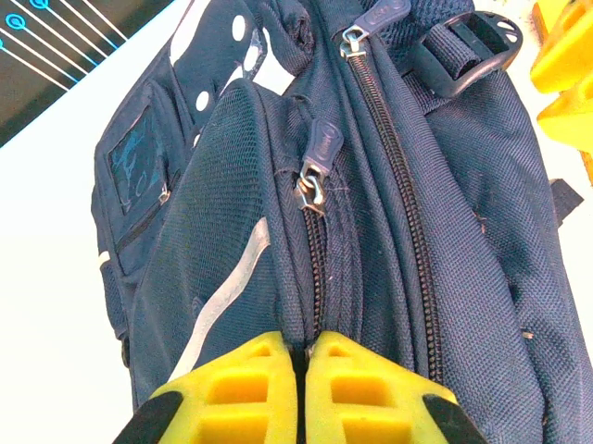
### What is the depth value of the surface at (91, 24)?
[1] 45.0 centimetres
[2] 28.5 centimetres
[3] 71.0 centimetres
1

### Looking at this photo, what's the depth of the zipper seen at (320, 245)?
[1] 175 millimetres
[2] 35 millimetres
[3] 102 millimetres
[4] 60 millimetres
3

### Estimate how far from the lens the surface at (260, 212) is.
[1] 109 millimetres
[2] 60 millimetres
1

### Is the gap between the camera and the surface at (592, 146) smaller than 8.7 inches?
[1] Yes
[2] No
1

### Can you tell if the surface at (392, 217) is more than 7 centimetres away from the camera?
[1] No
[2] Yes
2

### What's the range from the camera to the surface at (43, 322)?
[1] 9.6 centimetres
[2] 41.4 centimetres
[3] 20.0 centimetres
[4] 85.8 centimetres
2

